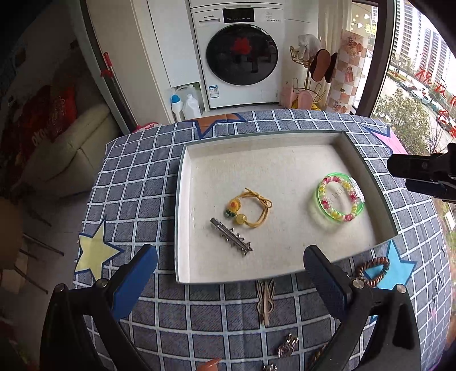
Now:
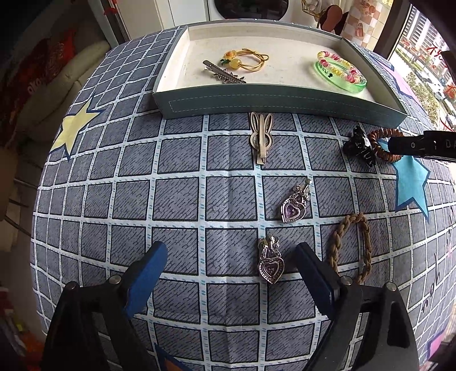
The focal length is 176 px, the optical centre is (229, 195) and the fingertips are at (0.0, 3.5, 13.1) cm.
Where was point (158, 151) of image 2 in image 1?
[188, 314]
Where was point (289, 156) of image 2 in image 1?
[285, 315]
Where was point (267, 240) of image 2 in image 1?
[269, 365]
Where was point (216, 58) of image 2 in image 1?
[221, 201]
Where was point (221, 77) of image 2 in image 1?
[229, 239]
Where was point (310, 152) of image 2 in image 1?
[302, 307]
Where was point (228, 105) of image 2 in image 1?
[239, 281]
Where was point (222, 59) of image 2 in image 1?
[227, 209]
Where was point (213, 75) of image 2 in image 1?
[222, 235]
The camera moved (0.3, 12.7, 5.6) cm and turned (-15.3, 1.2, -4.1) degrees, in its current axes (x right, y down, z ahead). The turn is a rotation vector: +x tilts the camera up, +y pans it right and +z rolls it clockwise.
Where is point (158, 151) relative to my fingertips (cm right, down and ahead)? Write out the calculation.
Same point in image 1: (188, 314)
Lens distortion: too large to triangulate
Depth by eye ≈ 14.6 cm
Right of the camera ≈ -6.5 cm
Down from the camera ≈ -3.9 cm
Offset = (right, down, depth) − fingertips = (-6.5, -3.9, 14.6) − (0.0, 3.5, 13.1) = (-6.5, -7.4, 1.5) cm
Between the fingers? no
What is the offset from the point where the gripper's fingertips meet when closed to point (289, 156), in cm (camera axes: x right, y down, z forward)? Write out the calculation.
Same point in image 1: (285, 315)
Lens distortion: too large to triangulate
Depth by eye ≈ 13.8 cm
Right of the camera ≈ 4.9 cm
Down from the camera ≈ -3.2 cm
Offset = (right, down, depth) − fingertips = (4.9, -3.2, 13.8) − (0.0, 3.5, 13.1) = (4.9, -6.7, 0.7) cm
Between the fingers? no
